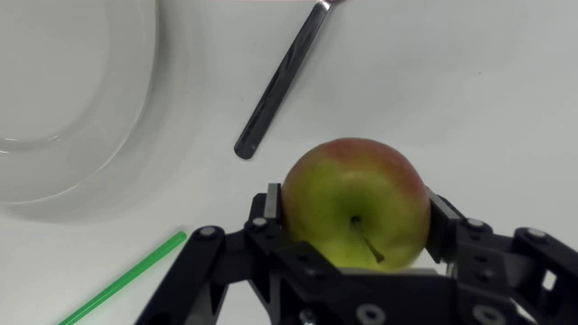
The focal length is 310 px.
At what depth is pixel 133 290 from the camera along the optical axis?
264mm

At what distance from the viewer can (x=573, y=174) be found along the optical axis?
0.695ft

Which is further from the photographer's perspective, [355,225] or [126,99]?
[126,99]

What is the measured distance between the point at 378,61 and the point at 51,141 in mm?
251

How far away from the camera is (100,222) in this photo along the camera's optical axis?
256 millimetres

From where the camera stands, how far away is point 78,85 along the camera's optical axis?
231mm

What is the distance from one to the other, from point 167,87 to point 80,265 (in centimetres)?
17.2

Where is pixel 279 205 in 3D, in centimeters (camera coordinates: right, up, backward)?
(-0.2, -2.1, -14.6)

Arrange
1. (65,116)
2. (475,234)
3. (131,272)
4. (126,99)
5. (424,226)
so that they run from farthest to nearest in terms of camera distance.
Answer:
1. (131,272)
2. (65,116)
3. (126,99)
4. (424,226)
5. (475,234)

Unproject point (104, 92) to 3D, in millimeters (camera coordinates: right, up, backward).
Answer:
(-131, 51, -226)

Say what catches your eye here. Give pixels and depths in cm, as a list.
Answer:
- apple (356, 180): 13.0 cm
- plate (130, 81): 21.3 cm
- table (505, 149): 21.4 cm
- fork (284, 77): 21.6 cm
- green stick (123, 280): 25.8 cm

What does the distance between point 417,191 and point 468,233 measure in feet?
0.086

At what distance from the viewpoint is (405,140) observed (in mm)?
220

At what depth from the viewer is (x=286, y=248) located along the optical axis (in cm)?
9.9

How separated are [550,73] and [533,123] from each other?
1.31 inches

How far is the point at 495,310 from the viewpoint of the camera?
0.229ft

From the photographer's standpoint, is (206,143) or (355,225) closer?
(355,225)

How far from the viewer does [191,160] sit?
0.240 meters
